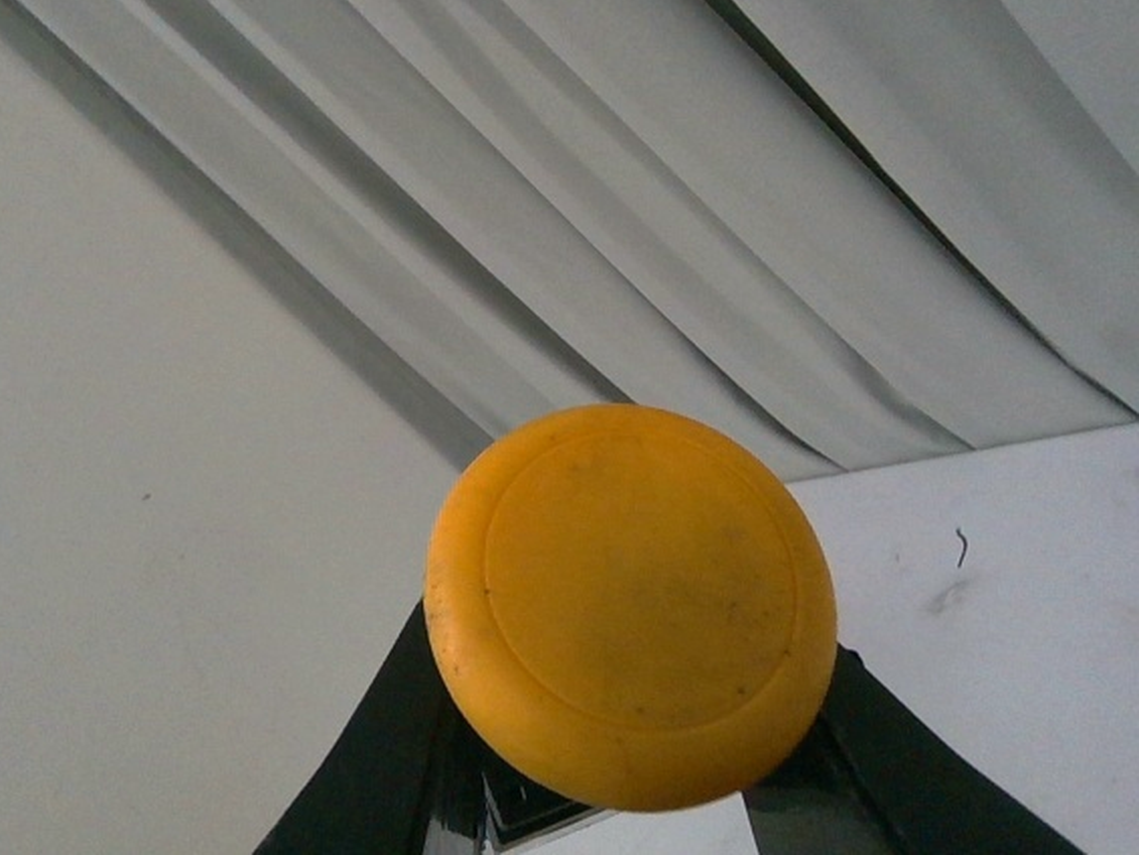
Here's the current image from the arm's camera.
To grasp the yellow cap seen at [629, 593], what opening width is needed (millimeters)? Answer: about 36 mm
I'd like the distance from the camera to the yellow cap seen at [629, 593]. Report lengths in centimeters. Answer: about 6.7 cm
